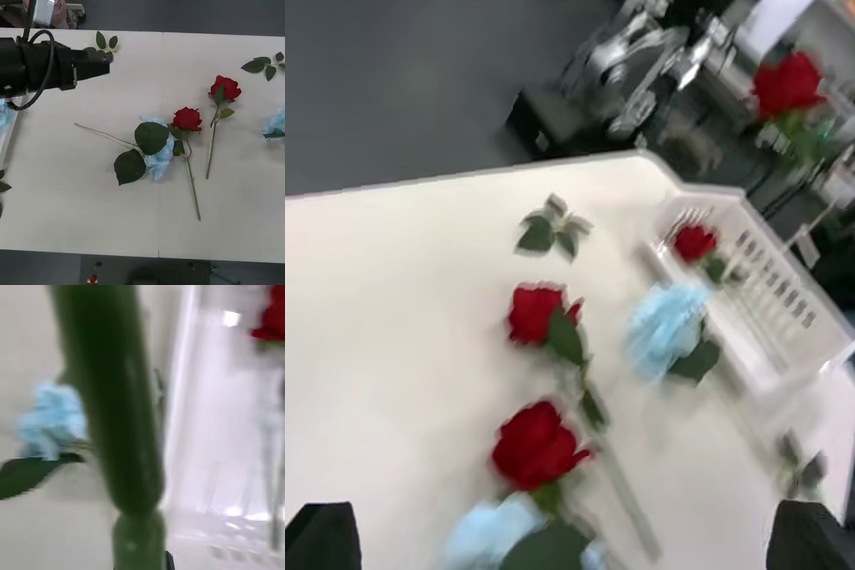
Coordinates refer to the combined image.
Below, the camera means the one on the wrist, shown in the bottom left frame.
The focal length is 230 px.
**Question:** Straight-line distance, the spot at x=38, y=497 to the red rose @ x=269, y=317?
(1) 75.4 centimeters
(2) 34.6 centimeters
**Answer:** 2

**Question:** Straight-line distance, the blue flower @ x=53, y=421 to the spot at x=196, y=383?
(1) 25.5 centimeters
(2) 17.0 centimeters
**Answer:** 2

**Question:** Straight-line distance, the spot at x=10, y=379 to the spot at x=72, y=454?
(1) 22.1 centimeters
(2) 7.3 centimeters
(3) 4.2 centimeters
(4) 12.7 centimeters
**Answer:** 4

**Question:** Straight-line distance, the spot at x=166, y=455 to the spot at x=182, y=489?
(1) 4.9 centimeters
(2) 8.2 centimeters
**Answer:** 1

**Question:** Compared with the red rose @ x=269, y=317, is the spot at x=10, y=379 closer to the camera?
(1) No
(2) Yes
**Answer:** 1

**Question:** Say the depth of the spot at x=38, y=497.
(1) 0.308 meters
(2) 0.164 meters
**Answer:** 1

